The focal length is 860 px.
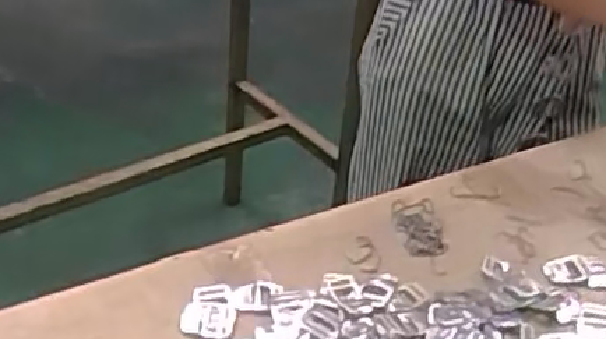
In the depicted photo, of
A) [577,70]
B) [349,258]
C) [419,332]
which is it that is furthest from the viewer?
[577,70]

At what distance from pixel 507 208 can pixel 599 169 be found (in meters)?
0.134

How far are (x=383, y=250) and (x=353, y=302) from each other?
0.294 ft

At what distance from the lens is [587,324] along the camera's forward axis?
68.5cm

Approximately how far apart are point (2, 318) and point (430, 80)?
70.2 centimetres

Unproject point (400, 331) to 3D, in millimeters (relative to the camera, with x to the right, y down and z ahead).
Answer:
(73, 122, 651)

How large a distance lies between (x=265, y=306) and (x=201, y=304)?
0.050 meters

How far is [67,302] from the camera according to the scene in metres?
0.646

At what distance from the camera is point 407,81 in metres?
1.188

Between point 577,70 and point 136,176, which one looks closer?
point 577,70

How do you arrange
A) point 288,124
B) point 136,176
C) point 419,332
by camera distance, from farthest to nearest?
1. point 288,124
2. point 136,176
3. point 419,332

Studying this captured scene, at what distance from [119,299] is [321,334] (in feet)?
0.523

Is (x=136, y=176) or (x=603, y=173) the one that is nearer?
(x=603, y=173)

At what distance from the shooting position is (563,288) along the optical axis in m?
0.730

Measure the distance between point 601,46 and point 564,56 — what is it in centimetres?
12.0

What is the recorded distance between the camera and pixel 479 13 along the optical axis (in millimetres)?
1038

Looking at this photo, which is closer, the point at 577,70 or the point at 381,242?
the point at 381,242

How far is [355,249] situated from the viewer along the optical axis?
74.5cm

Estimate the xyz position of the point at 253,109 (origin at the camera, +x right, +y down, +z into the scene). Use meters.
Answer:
(-0.116, -0.141, 2.021)

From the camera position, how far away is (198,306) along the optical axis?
0.654m

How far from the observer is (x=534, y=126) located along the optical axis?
3.699 feet

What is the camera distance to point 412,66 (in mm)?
1164

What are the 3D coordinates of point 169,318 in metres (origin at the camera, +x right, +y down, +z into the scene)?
(-0.099, 0.111, 0.649)
